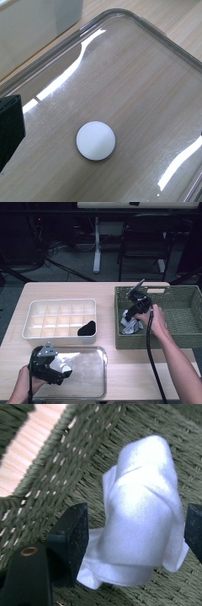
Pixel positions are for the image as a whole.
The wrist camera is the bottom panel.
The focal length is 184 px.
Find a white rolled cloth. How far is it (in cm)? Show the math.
Position in the image: (145, 496)
Edge pixels: (127, 585), (164, 438)
Apparent size = sqrt((164 - 127)^2 + (585 - 438)^2) = 152 px
Physical size ≈ 8.7 cm
Distance from the camera = focal length * physical size / apparent size = 184 * 8.7 / 152 = 10.5 cm
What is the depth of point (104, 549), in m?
0.11
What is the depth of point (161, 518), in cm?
10.3
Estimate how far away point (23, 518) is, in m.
0.13
